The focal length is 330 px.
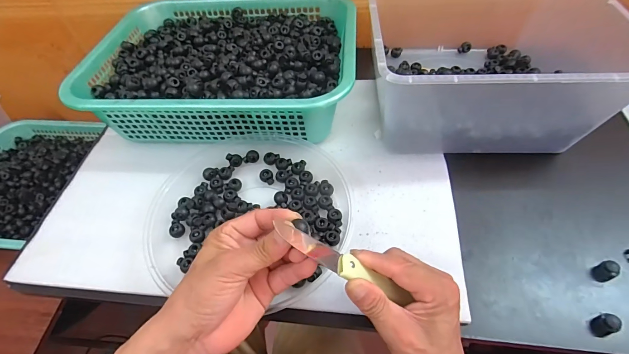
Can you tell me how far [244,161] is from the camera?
452 mm

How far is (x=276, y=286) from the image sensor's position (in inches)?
11.01

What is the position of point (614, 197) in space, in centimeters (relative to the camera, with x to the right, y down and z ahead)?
(35.1, 2.4, 38.3)

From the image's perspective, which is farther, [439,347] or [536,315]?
[536,315]

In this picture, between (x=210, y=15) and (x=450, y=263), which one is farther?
(x=210, y=15)

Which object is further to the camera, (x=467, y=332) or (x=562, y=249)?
(x=562, y=249)

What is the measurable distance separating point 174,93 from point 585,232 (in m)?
0.527

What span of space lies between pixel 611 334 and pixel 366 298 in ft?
0.829

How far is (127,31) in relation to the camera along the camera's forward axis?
21.52 inches

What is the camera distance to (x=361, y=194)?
0.415m

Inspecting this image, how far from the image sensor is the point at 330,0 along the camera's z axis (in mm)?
543

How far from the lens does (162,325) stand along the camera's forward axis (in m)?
0.245

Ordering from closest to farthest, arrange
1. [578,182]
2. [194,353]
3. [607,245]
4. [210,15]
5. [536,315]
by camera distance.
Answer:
1. [194,353]
2. [536,315]
3. [607,245]
4. [578,182]
5. [210,15]

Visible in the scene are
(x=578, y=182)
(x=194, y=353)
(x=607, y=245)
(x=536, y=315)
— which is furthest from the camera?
(x=578, y=182)

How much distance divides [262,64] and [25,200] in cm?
53.7

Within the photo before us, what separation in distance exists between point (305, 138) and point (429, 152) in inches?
6.64

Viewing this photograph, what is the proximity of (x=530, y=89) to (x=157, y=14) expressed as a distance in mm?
589

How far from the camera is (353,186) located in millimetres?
424

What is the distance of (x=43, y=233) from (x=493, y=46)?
737 millimetres

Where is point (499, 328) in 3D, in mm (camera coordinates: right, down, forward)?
(185, 152, 326)

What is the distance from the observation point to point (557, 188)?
408 mm

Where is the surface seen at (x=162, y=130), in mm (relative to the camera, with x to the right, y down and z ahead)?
(-214, -65, 462)

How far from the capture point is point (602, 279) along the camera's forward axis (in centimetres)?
34.0
